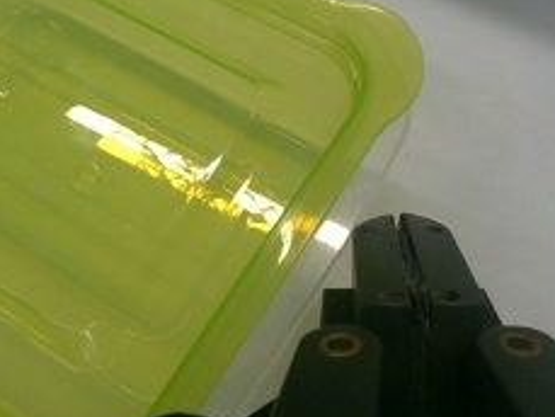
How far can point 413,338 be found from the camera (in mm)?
77

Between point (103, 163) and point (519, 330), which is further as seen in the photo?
point (103, 163)

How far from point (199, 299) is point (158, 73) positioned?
0.08 m

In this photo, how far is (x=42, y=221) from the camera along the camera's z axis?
15.8 cm

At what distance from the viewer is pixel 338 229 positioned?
14.6 centimetres

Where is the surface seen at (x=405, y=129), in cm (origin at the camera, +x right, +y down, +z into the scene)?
(4.0, -2.4, 15.9)

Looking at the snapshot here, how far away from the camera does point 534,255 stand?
0.14 metres

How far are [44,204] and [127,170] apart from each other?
24 mm

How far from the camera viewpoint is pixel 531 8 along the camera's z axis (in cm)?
17.0

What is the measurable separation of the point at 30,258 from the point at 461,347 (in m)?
0.12

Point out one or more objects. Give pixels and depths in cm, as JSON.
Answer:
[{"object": "container", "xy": [95, 195], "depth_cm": 16.1}]

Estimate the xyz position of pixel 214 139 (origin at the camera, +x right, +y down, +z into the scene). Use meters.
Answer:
(-0.018, -0.021, 0.167)

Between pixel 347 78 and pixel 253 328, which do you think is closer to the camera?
pixel 253 328

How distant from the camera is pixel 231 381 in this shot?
0.421 feet

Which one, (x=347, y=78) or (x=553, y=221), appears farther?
(x=347, y=78)

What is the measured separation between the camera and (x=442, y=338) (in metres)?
0.07

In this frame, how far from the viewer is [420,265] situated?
0.286 ft

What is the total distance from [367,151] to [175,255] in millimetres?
63
